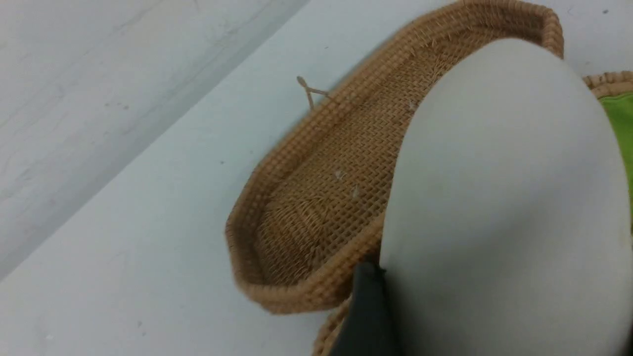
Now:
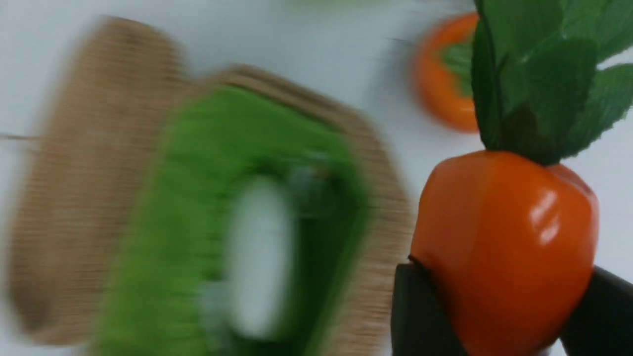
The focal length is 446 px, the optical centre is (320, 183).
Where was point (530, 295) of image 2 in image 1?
out of view
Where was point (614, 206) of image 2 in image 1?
out of view
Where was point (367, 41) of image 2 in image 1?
out of view
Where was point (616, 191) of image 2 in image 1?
out of view
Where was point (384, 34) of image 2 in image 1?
out of view
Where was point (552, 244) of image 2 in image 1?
moved
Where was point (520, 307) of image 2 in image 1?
out of view
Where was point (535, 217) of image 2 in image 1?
out of view
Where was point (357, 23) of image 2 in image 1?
out of view
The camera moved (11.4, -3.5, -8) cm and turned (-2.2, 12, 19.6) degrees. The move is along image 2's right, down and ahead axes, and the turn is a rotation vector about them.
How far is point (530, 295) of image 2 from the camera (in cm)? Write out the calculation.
In image 1: out of view, so can't triangulate
Estimated depth ≈ 9.3 cm
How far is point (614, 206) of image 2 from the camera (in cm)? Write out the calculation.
In image 1: out of view, so can't triangulate
Estimated depth ≈ 31.8 cm
